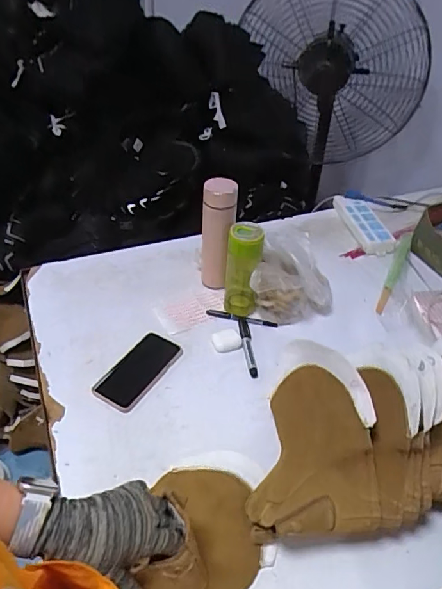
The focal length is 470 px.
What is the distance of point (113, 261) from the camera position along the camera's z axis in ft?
3.605

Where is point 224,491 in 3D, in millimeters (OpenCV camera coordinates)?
(5, 282, 678)

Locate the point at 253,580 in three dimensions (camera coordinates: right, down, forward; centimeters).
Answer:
(4.1, 36.0, 59.4)

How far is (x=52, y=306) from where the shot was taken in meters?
0.994

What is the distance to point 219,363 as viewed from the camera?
0.874 m

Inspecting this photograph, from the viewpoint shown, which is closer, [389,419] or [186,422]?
[389,419]

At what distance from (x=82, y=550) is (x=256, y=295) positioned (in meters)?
0.605

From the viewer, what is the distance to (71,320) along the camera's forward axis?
3.180 feet

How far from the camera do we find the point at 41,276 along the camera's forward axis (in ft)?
3.443

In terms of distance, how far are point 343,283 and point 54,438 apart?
0.692m

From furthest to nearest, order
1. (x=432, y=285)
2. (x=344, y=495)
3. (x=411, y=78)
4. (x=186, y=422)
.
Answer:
(x=411, y=78) > (x=432, y=285) > (x=186, y=422) > (x=344, y=495)

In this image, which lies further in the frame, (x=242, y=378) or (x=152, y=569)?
(x=242, y=378)

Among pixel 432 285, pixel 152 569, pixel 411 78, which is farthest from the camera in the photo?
pixel 411 78

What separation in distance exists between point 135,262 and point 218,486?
57.6 centimetres

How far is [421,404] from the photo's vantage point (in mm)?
606

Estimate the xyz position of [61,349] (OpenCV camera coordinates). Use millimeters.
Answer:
(-299, 104, 886)

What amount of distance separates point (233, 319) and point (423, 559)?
510 millimetres

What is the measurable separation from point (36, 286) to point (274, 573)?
73.5cm

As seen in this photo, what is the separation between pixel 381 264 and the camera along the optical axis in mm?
1136

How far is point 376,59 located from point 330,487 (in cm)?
121.5

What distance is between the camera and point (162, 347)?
0.886 metres

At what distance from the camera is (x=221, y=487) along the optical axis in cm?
68.2

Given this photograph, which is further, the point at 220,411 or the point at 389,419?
the point at 220,411
